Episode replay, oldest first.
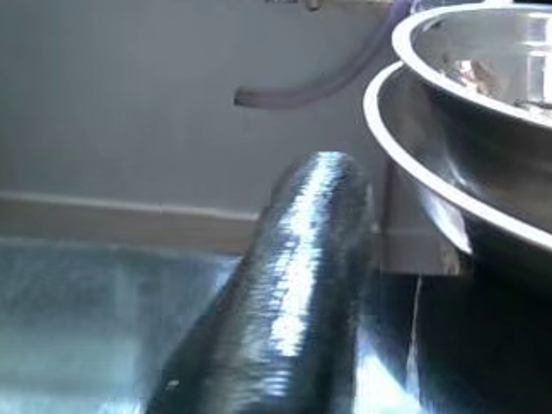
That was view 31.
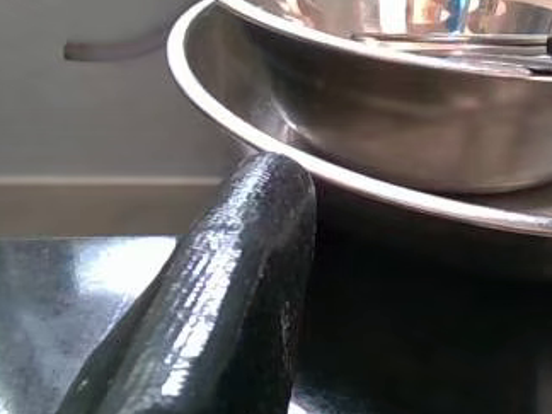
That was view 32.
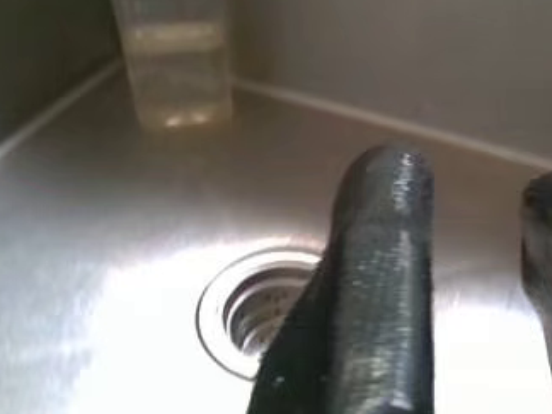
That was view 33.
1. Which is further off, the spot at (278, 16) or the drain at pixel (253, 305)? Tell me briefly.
the spot at (278, 16)
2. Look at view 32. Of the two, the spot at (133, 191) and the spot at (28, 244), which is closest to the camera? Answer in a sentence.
The spot at (28, 244) is in front.
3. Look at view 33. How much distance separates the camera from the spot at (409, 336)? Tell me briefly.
Around 6.0 cm.
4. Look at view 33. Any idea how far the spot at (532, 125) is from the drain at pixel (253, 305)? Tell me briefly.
Straight line: 23.8 cm.
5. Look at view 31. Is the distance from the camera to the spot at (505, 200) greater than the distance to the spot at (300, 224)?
Yes
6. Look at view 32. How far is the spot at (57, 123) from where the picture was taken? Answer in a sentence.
That's 59.3 cm.
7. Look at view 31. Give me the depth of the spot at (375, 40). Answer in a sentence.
It's about 55.3 cm away.
